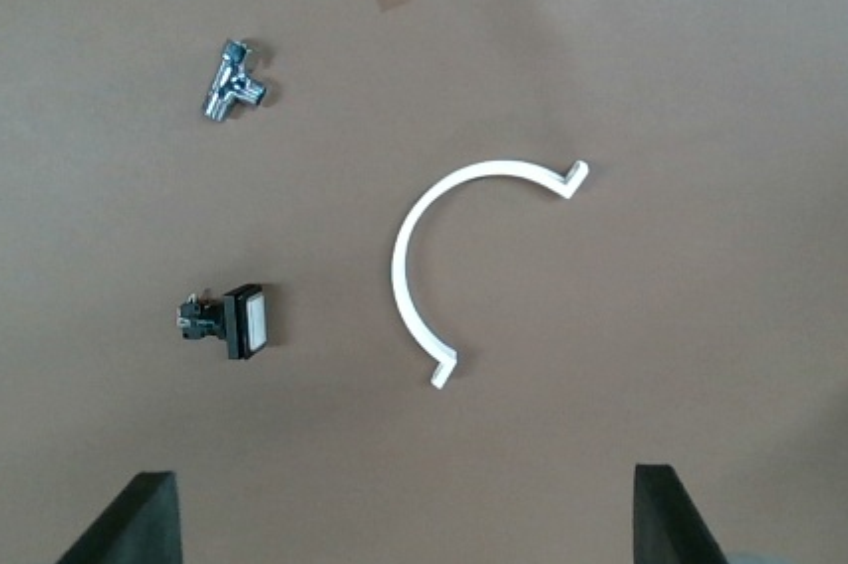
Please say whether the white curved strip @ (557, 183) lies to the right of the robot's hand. Yes
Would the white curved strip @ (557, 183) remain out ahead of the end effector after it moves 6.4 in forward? Yes
